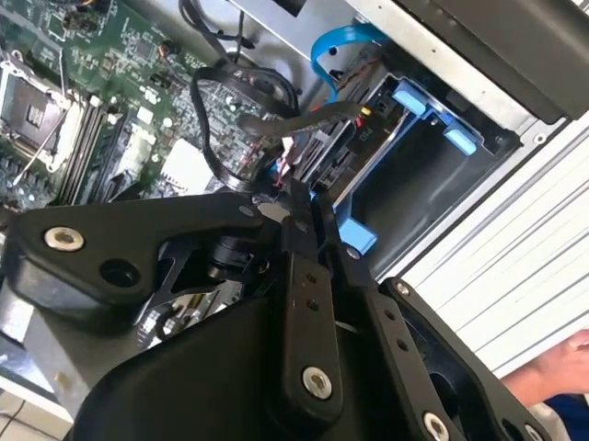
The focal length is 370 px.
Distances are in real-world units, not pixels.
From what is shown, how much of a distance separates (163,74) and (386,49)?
0.741 feet

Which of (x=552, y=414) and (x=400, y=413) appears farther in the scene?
(x=552, y=414)

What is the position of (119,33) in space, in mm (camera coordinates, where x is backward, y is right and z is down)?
(-313, -151, -161)

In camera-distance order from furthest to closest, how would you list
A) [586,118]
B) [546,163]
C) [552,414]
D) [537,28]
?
[552,414] → [546,163] → [586,118] → [537,28]

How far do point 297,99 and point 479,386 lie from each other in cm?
27.6

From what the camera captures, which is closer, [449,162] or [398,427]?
[398,427]

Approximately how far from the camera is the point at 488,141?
175 millimetres

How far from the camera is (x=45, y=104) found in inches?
13.82

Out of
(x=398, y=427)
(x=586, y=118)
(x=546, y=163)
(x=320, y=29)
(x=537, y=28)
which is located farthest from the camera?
(x=546, y=163)

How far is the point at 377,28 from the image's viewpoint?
15.0 cm

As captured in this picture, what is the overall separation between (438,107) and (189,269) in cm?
14.2

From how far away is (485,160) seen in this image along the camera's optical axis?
182 mm

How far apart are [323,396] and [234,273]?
0.177 ft

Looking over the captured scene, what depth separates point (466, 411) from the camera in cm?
8.9

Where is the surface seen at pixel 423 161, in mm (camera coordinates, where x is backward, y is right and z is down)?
(-260, 93, -41)

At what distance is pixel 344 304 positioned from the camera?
0.345 feet

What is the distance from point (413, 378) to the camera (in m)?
0.075

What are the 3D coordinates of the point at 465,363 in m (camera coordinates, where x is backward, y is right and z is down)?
(-0.094, 0.045, 0.038)

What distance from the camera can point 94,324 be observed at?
68 mm

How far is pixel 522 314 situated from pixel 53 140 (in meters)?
0.530

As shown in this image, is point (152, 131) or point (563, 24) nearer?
point (563, 24)

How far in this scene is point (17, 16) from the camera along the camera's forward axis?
312mm

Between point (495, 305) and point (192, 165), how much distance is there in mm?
353
